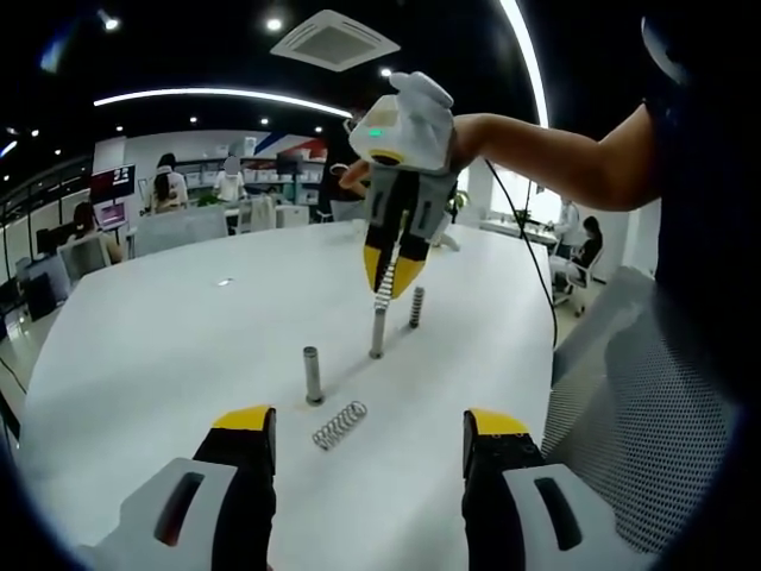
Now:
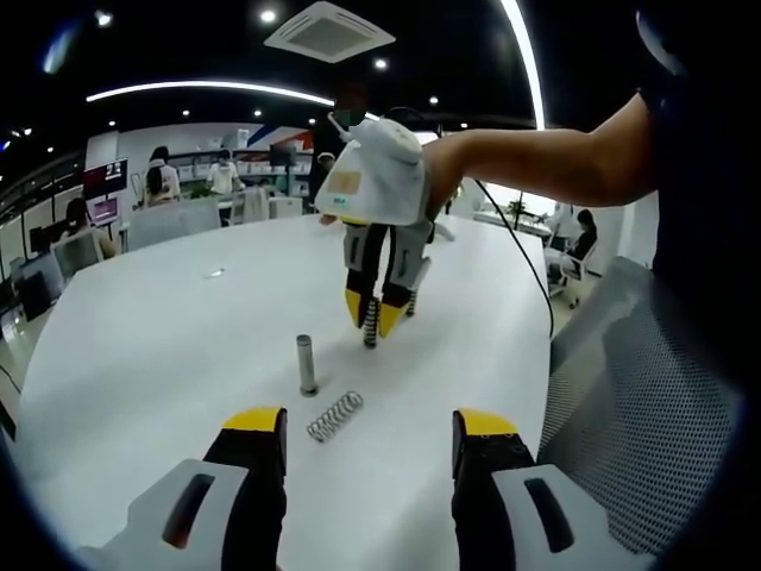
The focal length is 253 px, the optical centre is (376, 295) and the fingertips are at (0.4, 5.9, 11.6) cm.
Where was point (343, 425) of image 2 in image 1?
[348, 434]
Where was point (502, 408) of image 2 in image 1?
[512, 409]
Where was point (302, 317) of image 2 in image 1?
[310, 327]
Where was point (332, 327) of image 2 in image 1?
[338, 339]
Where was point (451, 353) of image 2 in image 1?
[455, 364]
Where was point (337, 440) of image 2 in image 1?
[341, 448]
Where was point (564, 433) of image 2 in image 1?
[563, 446]
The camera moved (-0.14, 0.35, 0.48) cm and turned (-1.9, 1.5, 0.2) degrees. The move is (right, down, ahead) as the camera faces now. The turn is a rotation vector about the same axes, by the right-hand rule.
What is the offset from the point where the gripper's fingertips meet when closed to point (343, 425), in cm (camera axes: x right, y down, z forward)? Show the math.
Match in image 1: (348, 434)
Lens distortion: too large to triangulate
Depth by eye ≈ 17.8 cm
Right of the camera ≈ -2.5 cm
Down from the camera ≈ 10.2 cm
Offset = (right, down, depth) − fingertips = (-2.5, 10.2, 17.8) − (0.4, 5.9, 11.6) = (-2.9, 4.3, 6.2) cm
Between the fingers? no
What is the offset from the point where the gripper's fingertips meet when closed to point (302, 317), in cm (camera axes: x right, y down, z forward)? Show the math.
Match in image 1: (310, 327)
Lens distortion: small
With the camera's turn undone = (310, 327) rotated by (1.9, -1.5, -0.2) degrees = (303, 319)
Parallax in y = 319 − 317 = 2 px, too small to triangulate
Depth by eye ≈ 32.5 cm
Right of the camera ≈ -9.8 cm
Down from the camera ≈ 2.9 cm
Offset = (right, down, depth) − fingertips = (-9.8, 2.9, 32.5) − (0.4, 5.9, 11.6) = (-10.2, -3.0, 20.9) cm
Between the fingers? no
